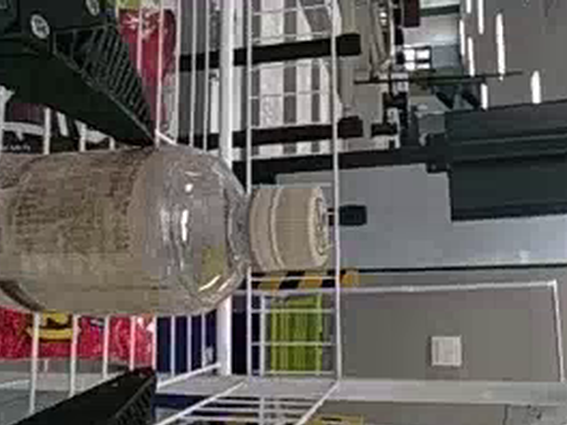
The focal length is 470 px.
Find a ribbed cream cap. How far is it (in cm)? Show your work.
Pixel: (288, 209)
Edge pixels: (286, 188), (291, 269)
Size in the image = sqrt((291 - 286)^2 + (269 - 188)^2) = 81 px
True size ≈ 2.8 cm
Distance = focal length * true size / size in the image = 470 * 2.8 / 81 = 16.2 cm
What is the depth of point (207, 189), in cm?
15.5
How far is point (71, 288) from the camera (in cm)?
15.9
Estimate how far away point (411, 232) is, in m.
2.09
